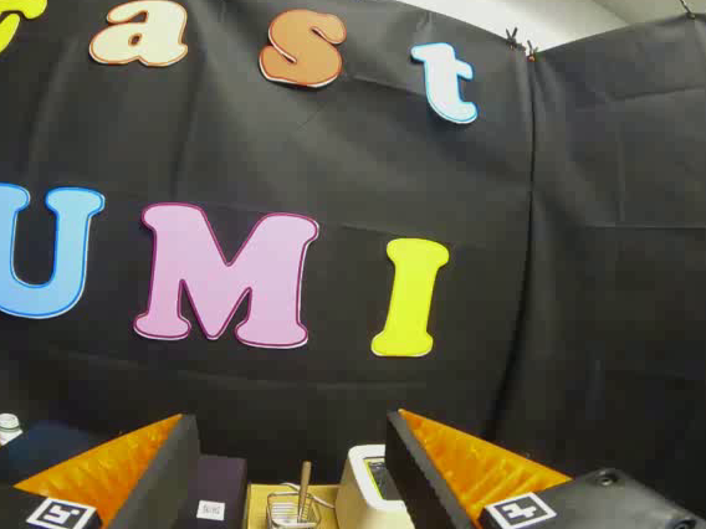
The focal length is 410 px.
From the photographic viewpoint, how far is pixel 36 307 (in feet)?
2.173

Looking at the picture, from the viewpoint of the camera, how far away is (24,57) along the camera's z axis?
1.978 ft

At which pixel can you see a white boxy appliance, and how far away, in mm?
[372,504], 462 mm

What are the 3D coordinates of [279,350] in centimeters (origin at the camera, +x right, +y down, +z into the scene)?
(-15.2, 21.0, 83.2)

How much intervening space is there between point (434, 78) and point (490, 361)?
859 millimetres

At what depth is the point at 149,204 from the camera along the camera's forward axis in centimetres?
73.8

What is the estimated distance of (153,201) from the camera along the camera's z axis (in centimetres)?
74.0

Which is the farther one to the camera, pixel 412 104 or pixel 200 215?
pixel 412 104

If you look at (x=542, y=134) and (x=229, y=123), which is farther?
(x=542, y=134)

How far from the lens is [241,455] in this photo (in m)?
0.808

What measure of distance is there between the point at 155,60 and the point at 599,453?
59.11 inches

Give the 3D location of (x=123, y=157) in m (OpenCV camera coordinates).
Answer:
(-0.466, -0.254, 0.715)

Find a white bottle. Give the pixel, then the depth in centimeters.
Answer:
(10, 427), 43.6 centimeters

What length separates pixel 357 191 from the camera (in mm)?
881

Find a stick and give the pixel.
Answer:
(305, 483)

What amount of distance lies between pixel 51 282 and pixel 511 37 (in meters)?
1.501

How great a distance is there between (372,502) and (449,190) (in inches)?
30.75

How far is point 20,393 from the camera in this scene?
642 mm

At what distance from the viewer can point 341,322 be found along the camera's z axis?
875 mm

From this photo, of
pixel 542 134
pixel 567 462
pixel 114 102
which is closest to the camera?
pixel 114 102

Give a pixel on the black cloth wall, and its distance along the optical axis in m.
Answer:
[612,282], 0.856 m
